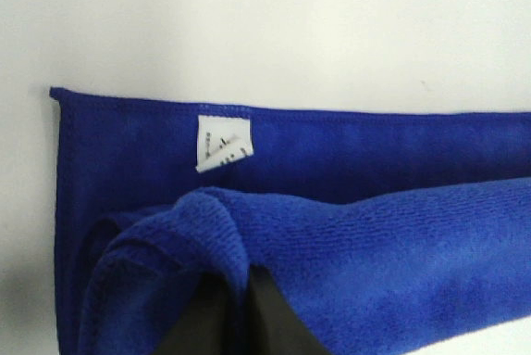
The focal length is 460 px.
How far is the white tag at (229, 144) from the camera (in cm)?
21.3
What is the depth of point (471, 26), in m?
0.270
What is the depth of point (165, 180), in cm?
19.2
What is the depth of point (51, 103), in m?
0.182
